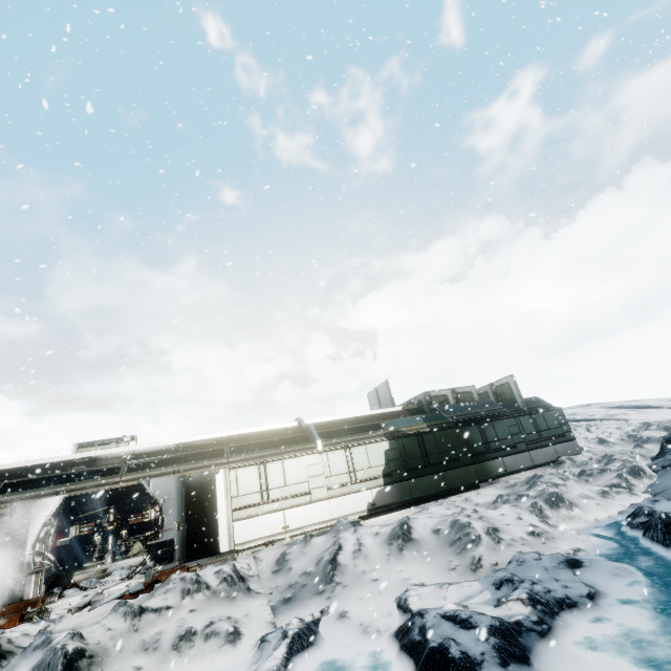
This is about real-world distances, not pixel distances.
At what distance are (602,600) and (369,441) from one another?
946 centimetres

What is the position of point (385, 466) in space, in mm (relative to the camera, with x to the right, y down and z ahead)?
(2138, 5605, 14406)

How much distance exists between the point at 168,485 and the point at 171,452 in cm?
305

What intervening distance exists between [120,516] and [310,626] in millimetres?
14284

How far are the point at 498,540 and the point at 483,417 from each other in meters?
9.74

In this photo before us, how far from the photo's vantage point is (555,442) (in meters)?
17.8

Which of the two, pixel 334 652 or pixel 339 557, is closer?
pixel 334 652

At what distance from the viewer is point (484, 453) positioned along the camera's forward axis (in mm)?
16203

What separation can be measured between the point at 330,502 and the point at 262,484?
9.04 ft

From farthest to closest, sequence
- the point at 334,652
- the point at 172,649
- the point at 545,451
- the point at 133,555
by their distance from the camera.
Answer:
the point at 545,451 → the point at 133,555 → the point at 172,649 → the point at 334,652

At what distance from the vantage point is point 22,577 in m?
9.78

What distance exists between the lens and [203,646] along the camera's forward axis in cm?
661

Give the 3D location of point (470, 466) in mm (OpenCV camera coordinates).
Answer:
(6290, 6094, 15664)

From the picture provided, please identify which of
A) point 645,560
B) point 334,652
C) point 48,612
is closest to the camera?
point 334,652

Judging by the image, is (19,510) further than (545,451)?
No

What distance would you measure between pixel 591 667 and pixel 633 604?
2.08 meters

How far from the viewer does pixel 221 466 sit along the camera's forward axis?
1279 centimetres

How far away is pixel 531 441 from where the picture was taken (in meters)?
17.3

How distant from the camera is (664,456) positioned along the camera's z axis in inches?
574

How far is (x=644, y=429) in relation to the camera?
22766mm

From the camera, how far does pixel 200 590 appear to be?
26.6ft

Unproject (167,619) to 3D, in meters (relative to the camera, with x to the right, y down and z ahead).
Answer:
(-3.68, 6.20, 7.34)

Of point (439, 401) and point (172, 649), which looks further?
point (439, 401)
